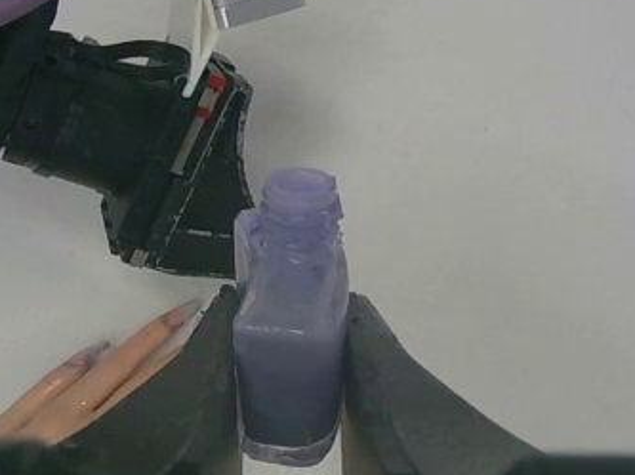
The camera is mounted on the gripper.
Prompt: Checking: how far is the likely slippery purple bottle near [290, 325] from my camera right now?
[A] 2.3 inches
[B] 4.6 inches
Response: B

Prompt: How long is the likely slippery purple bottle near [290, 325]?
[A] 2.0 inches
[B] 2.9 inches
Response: A

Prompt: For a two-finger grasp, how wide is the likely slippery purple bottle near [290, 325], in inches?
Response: 0.7 inches

